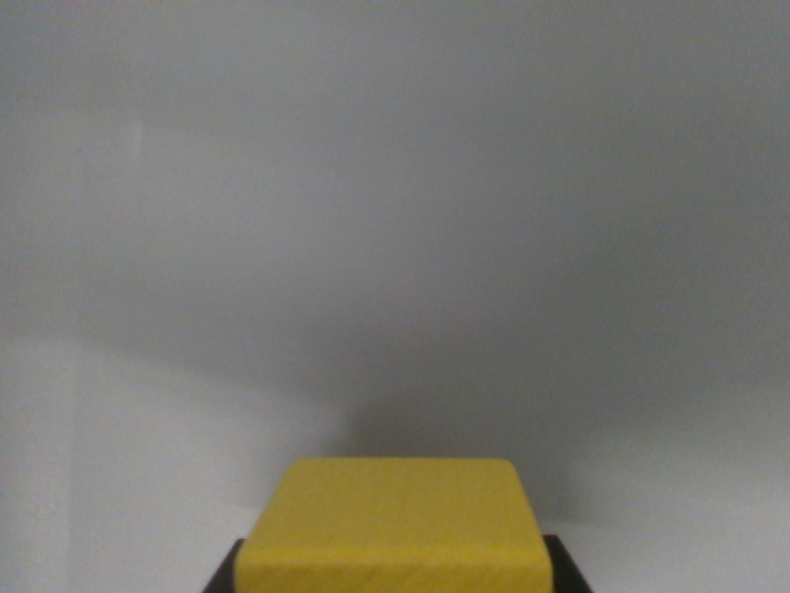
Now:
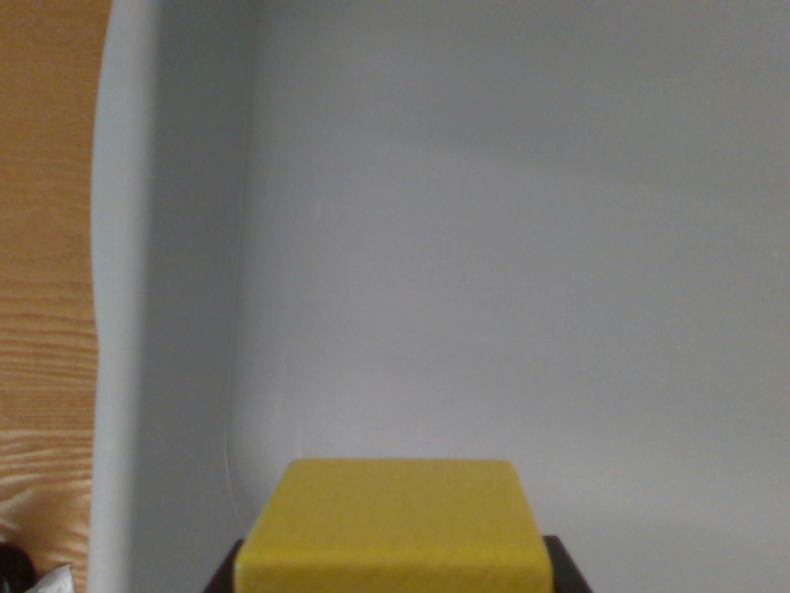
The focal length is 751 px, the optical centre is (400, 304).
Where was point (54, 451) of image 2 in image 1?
out of view
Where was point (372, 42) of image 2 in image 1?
out of view
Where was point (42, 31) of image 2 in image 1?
out of view
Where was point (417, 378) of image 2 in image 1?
hidden
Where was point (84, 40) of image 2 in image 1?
out of view
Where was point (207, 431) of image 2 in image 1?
out of view
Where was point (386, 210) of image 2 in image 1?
[317, 140]
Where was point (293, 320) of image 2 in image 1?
[84, 415]
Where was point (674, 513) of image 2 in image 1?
out of view
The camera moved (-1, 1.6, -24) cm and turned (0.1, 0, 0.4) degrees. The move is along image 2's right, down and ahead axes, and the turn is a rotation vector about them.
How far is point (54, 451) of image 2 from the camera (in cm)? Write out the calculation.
Match in image 1: out of view, so can't triangulate
Depth ≈ 43.4 cm
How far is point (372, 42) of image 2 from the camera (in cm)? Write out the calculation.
Match in image 1: out of view, so can't triangulate
Depth ≈ 38.6 cm
